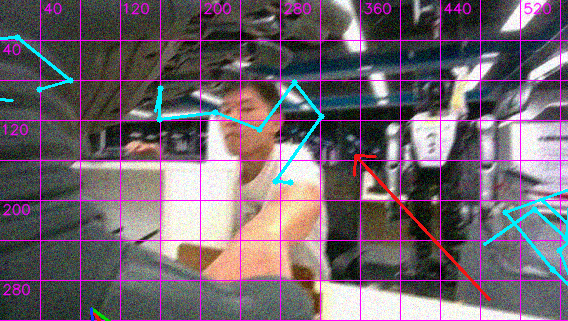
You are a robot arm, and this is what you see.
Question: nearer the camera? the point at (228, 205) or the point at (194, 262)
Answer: The point at (194, 262).

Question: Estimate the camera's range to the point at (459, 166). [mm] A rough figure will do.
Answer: About 1908 mm.

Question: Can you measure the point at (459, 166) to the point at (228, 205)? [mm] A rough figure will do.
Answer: About 1782 mm.

